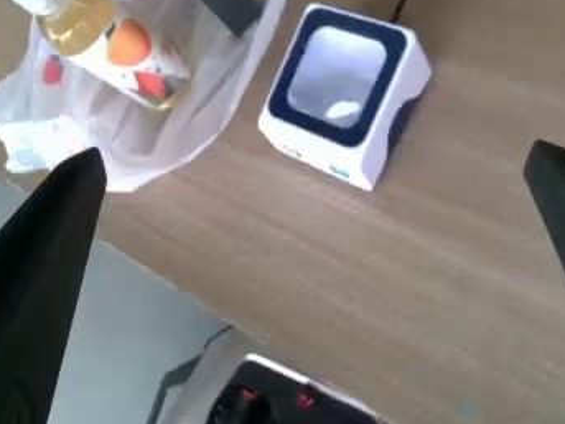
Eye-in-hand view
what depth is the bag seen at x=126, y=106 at 51.8cm
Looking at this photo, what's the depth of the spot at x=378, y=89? 38.6cm
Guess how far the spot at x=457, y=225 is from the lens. 40.3cm
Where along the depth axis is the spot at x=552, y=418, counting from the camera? 35.6cm
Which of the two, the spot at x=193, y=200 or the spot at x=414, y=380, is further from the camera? The spot at x=193, y=200
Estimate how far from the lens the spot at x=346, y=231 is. 43.3cm
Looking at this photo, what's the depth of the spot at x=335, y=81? 39.8cm
